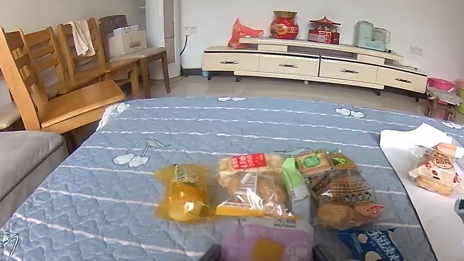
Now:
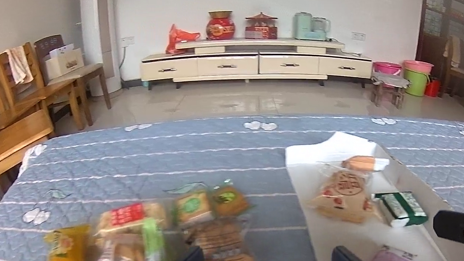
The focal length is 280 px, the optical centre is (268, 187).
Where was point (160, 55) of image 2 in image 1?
[222, 47]
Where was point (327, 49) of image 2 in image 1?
[386, 60]
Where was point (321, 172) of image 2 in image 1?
[413, 153]
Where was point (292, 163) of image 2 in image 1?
[385, 145]
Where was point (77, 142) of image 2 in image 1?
[167, 104]
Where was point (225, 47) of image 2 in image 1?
[288, 47]
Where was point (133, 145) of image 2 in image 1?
[231, 112]
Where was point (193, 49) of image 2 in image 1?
[256, 45]
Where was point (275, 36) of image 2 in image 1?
[337, 42]
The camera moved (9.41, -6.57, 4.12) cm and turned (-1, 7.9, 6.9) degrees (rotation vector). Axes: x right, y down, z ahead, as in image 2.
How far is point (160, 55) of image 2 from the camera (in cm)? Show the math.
Same point in image 1: (222, 47)
Lens distortion: too large to triangulate
Depth ≈ 244.6 cm
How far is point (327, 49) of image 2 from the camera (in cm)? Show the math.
Same point in image 1: (386, 60)
Lens distortion: too large to triangulate
Depth ≈ 257.0 cm
